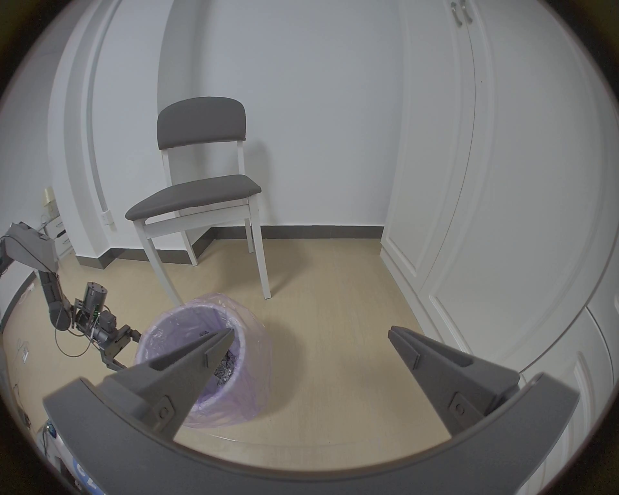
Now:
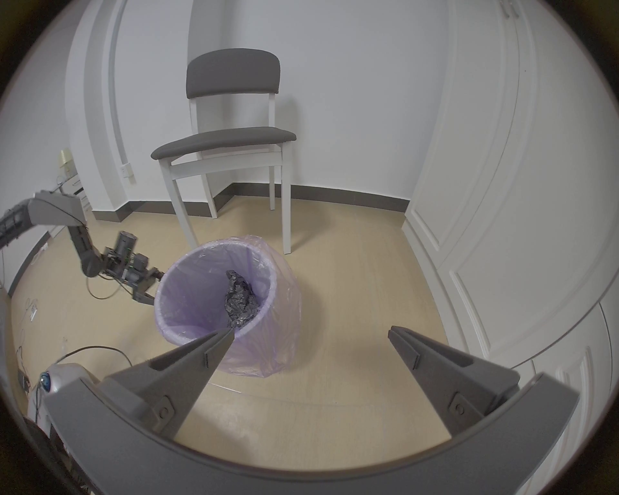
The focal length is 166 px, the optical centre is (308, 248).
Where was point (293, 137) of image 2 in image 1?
[258, 190]
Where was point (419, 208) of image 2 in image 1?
[393, 235]
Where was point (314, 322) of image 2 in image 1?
[300, 365]
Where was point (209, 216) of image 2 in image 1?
[189, 263]
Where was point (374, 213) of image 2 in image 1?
[351, 244]
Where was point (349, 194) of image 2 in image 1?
[324, 228]
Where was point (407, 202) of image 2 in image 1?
[382, 229]
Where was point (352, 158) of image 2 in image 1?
[323, 194]
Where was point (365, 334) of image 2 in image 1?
[351, 371]
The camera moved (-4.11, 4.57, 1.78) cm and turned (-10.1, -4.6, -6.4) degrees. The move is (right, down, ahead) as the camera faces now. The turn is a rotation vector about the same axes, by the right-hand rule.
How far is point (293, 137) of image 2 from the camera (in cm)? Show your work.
In image 1: (258, 190)
Lens distortion: too large to triangulate
Depth by eye ≈ 39.0 cm
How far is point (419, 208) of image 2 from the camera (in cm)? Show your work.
In image 1: (393, 235)
Lens distortion: too large to triangulate
Depth by eye ≈ 66.7 cm
